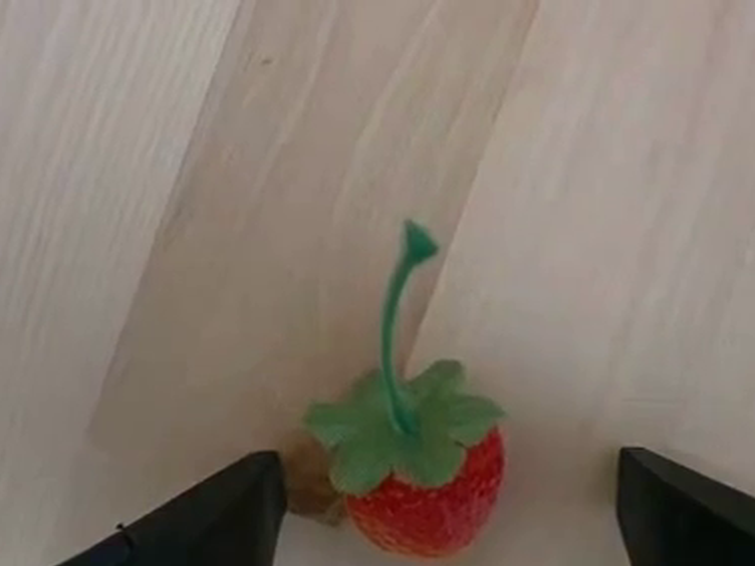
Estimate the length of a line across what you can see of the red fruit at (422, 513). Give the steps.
Real size ~ 2.1 cm
Opposite edges: (369, 537), (501, 479)
Apparent size = sqrt((501 - 369)**2 + (537 - 479)**2) = 144 px
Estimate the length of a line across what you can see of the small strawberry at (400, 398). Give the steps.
Real size ~ 2.4 cm
Opposite edges: (312, 433), (462, 375)
Apparent size = sqrt((462 - 312)**2 + (433 - 375)**2) = 161 px
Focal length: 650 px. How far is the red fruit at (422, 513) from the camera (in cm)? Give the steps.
Depth = focal length * real size / apparent size = 650 * 2.1 / 144 = 9.5 cm
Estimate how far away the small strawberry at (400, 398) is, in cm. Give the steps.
Depth = focal length * real size / apparent size = 650 * 2.4 / 161 = 9.7 cm
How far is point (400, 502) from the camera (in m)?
0.089
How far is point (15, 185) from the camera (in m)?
0.105
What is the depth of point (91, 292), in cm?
10.5
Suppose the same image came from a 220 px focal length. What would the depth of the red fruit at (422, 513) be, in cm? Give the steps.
Depth = focal length * real size / apparent size = 220 * 2.1 / 144 = 3.2 cm
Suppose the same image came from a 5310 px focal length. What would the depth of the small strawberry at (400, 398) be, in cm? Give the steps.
Depth = focal length * real size / apparent size = 5310 * 2.4 / 161 = 79.2 cm
